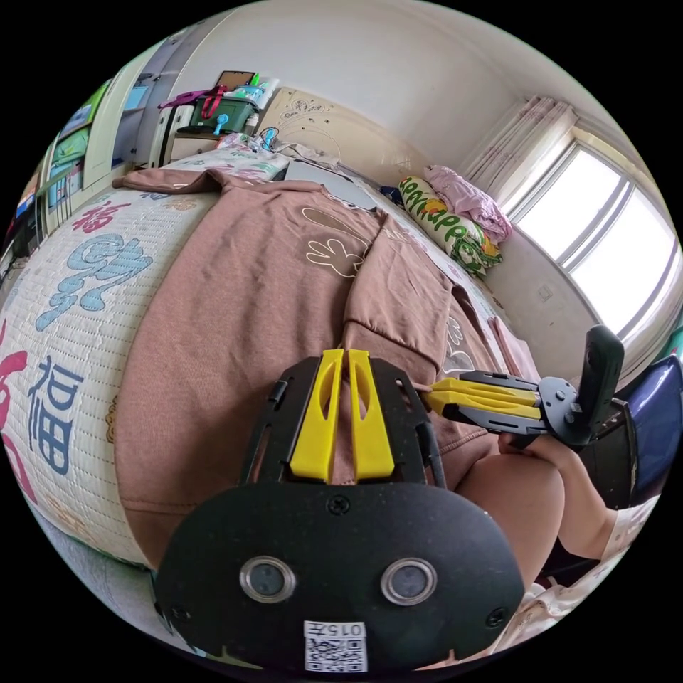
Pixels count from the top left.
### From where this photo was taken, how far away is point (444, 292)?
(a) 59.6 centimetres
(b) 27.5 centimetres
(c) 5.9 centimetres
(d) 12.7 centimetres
(a)

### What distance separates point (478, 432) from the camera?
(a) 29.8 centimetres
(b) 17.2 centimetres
(a)

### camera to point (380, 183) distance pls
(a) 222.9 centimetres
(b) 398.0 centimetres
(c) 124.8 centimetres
(a)

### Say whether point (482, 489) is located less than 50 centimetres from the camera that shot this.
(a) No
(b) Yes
(b)

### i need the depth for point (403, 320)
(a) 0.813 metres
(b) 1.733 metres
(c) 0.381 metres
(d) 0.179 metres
(c)

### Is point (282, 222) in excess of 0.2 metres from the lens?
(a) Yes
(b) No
(a)

